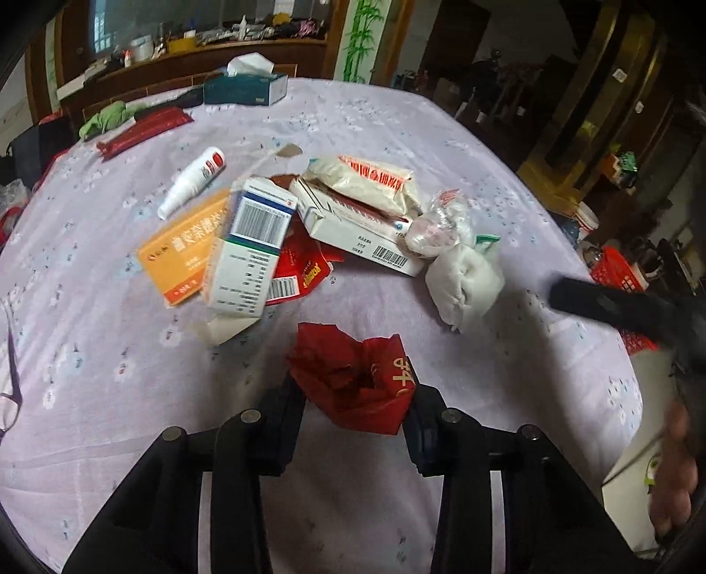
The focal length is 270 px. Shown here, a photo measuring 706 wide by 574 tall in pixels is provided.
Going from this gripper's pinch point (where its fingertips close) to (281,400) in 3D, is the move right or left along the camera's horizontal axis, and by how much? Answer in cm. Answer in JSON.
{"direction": "left", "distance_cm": 2.3}

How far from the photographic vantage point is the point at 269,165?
27.9cm

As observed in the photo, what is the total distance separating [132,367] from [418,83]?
493.9cm

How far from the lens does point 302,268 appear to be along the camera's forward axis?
187 mm

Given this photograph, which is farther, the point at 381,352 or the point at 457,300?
the point at 457,300

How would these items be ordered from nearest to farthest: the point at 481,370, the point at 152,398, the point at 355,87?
the point at 152,398 < the point at 481,370 < the point at 355,87

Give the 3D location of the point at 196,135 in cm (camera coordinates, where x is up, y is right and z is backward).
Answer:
(23.4, -22.9, -30.3)

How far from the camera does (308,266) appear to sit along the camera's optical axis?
183 millimetres

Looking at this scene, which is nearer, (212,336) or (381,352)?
(381,352)

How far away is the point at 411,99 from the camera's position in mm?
564

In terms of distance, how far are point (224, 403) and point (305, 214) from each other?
0.403 ft

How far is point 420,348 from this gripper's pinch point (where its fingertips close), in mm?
76

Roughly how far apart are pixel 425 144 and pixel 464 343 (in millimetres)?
346

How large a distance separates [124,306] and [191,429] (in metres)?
0.112

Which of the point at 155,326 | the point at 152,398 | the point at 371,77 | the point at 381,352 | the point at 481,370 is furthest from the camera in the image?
the point at 371,77

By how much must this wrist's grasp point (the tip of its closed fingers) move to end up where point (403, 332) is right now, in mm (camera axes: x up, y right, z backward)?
(7, 37, -62)

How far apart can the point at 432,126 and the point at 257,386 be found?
1.809 feet

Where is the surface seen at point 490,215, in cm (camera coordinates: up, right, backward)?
(10.1, 17.8, -30.6)

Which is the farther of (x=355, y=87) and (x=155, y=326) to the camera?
(x=355, y=87)

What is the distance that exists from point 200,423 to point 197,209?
0.449ft

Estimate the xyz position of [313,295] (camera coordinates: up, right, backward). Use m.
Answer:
(-0.001, -0.028, -0.196)

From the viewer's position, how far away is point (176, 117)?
0.313 m

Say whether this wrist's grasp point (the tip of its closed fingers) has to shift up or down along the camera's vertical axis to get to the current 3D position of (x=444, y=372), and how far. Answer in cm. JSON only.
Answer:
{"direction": "down", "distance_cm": 2.1}

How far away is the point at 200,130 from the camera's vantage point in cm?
31.4

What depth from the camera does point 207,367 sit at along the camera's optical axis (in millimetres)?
152

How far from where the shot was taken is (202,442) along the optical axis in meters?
0.064

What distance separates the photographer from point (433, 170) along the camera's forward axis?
1.116 ft
